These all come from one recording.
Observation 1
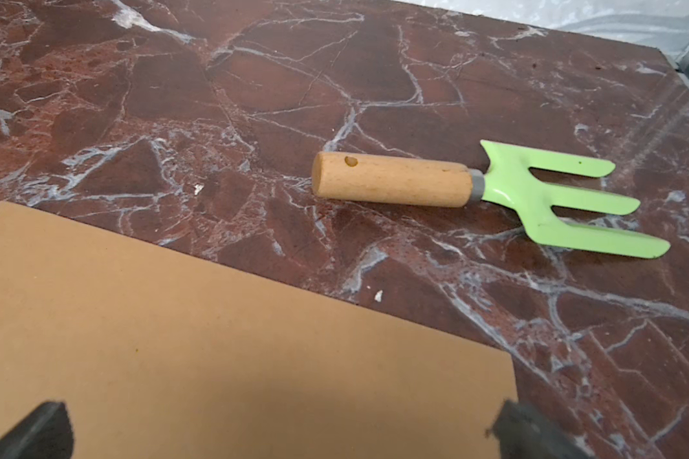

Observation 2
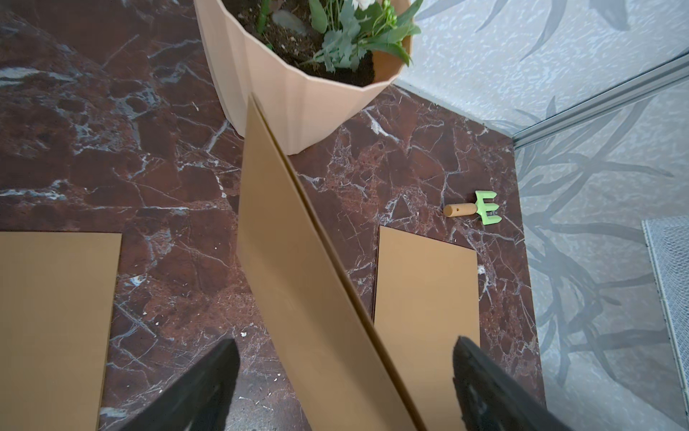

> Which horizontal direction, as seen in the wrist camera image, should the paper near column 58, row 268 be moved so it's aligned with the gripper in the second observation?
right
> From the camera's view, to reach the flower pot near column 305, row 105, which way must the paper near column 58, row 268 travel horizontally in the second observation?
right
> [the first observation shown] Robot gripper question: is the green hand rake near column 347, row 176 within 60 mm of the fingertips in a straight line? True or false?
false
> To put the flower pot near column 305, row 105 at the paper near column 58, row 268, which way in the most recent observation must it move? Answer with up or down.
down
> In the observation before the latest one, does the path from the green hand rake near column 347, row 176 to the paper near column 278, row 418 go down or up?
down
